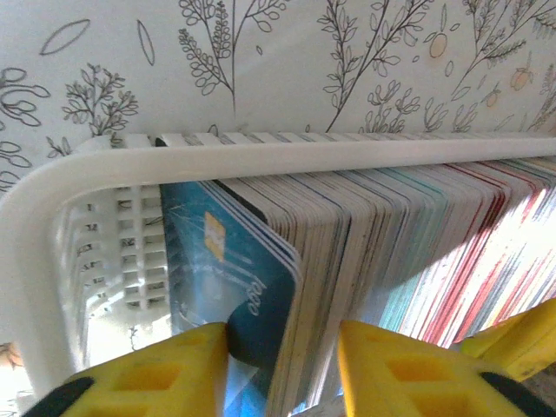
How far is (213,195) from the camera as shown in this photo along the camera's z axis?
0.252ft

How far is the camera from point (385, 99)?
137 millimetres

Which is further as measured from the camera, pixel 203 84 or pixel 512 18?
pixel 512 18

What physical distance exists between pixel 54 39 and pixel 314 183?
0.235 feet

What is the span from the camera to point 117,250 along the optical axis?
0.113m

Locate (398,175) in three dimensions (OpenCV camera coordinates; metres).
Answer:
(0.034, -0.009, 0.097)

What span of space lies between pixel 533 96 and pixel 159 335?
0.224 m

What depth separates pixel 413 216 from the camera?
0.086 meters

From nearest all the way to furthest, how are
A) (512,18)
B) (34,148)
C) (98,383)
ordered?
(98,383), (34,148), (512,18)

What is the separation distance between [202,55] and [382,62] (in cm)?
6.9

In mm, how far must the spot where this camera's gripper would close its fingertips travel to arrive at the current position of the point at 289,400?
27

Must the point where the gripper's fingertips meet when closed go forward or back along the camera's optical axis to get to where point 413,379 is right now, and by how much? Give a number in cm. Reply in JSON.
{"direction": "back", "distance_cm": 2.1}

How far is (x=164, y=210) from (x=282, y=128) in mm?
50

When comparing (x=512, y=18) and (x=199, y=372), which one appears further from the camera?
(x=512, y=18)

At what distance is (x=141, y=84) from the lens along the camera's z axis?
94 millimetres

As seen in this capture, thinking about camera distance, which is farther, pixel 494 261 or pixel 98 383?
pixel 494 261

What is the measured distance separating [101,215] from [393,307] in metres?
0.096

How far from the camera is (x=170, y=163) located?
6.6cm

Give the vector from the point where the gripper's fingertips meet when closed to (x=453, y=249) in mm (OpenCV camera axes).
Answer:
(53, -23, 13)

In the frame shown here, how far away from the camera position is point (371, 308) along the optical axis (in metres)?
0.100

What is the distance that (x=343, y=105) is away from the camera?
0.129 meters

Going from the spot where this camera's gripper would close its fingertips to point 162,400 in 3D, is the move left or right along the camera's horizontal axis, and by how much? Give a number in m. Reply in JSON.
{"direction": "left", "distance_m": 0.022}

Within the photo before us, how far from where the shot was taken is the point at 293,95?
117mm

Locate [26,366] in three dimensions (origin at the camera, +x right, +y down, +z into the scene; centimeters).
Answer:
(-5.8, 3.6, 7.6)

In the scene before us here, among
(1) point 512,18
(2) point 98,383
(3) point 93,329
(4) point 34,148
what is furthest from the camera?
(1) point 512,18

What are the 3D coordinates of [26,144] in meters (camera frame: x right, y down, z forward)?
(-0.067, -0.017, 0.089)

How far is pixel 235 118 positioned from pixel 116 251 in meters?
0.059
